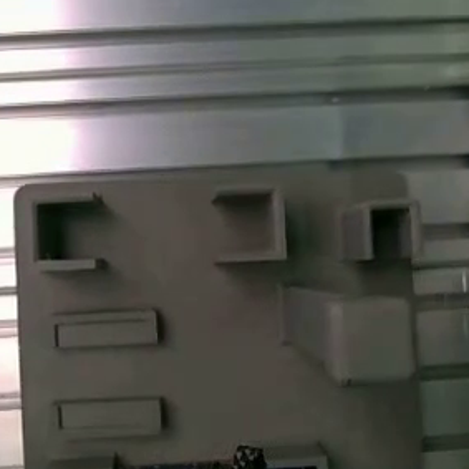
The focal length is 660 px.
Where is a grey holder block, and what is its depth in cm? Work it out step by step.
Pixel: (358, 338)
Edges: (348, 299), (348, 383)
Span in the image = 383 - 299 = 84 px
Physical span ≈ 2.8 cm
Depth = focal length × physical span / span in the image = 660 × 2.8 / 84 = 22.0 cm
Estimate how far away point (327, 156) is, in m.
0.368
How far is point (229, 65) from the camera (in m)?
0.368
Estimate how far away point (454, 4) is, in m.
0.374
